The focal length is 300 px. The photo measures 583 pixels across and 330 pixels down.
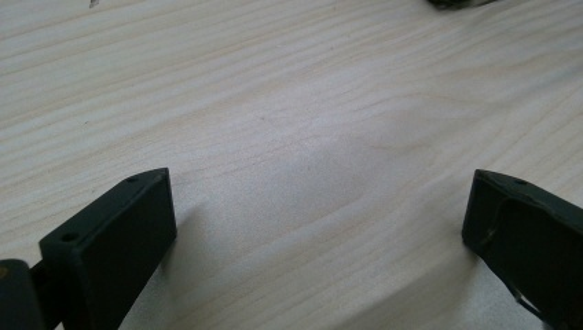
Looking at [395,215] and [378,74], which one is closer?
[395,215]

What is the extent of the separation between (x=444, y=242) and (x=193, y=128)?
99 mm

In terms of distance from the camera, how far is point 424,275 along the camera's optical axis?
92 mm

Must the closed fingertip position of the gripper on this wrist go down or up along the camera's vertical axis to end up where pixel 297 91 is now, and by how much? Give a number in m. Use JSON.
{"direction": "up", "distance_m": 0.038}

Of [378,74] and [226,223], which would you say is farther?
[378,74]

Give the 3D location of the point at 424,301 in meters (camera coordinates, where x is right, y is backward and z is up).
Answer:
(0.040, -0.089, -0.041)

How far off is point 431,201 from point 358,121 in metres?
0.040

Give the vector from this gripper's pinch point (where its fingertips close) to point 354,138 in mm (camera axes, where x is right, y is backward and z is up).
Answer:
(14, -1, 18)

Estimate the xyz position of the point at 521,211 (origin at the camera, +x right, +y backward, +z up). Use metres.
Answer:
(0.049, -0.064, -0.010)

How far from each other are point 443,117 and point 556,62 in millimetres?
63

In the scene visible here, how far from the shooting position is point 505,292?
0.090m

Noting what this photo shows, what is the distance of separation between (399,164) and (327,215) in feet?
0.108

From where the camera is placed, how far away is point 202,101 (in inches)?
4.83

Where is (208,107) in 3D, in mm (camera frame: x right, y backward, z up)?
(-34, -121, 23)

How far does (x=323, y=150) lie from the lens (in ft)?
0.367

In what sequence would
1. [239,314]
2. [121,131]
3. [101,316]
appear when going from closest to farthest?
1. [101,316]
2. [239,314]
3. [121,131]

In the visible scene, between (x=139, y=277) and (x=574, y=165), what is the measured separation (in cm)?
14.7

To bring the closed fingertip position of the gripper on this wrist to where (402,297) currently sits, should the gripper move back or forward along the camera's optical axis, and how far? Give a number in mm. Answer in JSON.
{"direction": "back", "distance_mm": 24}

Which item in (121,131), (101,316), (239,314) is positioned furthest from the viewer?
(121,131)

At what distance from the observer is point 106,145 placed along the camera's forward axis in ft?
0.374

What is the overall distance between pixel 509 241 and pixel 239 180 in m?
0.080

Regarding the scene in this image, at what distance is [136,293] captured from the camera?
7.1 cm

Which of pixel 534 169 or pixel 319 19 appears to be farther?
pixel 319 19

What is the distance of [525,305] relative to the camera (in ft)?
0.284

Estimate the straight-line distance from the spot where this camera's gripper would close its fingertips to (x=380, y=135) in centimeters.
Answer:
3.1

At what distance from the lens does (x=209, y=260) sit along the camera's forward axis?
0.095m

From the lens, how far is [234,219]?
101 millimetres
